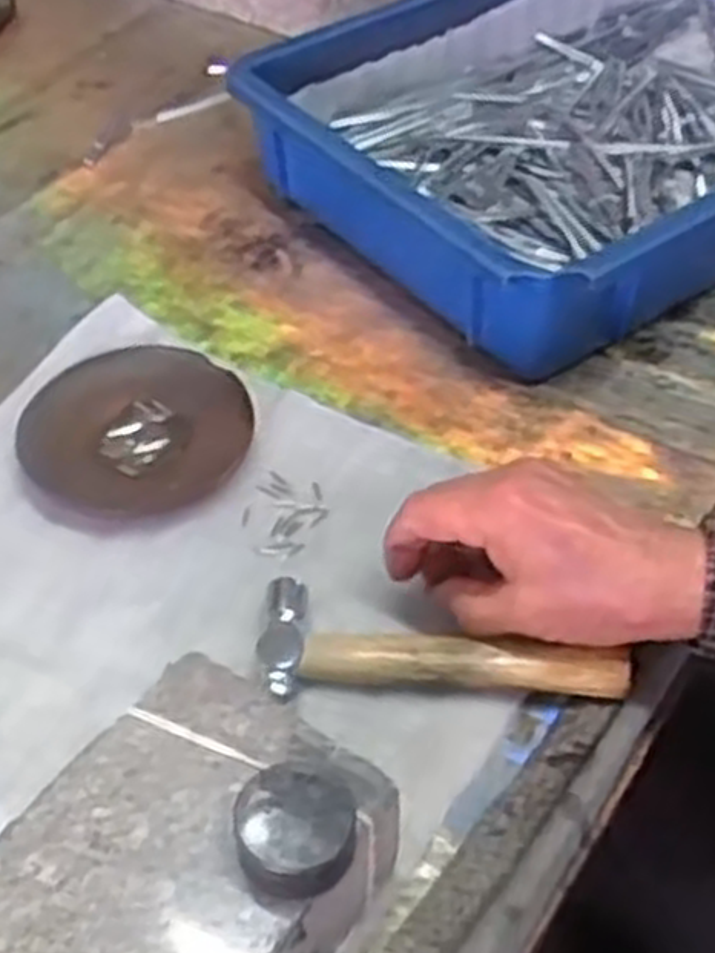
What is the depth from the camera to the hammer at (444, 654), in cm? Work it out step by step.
Edges: (256, 649), (630, 656)
Actual size across the view ≈ 15.9 cm
Size in pixels = √((630 - 256)² + (656 - 649)²) = 374 px
Focal length ≈ 1170 px
Distance = focal length · actual size / size in pixels = 1170 · 15.9 / 374 = 49.7 cm
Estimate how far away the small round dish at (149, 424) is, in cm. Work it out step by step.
Edges: (14, 433), (254, 433)
Actual size across the view ≈ 12.1 cm
Size in pixels = 254 - 14 = 240 px
Distance = focal length · actual size / size in pixels = 1170 · 12.1 / 240 = 59.0 cm
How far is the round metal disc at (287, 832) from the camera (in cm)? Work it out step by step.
Edges: (292, 762), (292, 902)
Actual size across the view ≈ 4.5 cm
Size in pixels = 902 - 762 = 140 px
Distance = focal length · actual size / size in pixels = 1170 · 4.5 / 140 = 37.6 cm
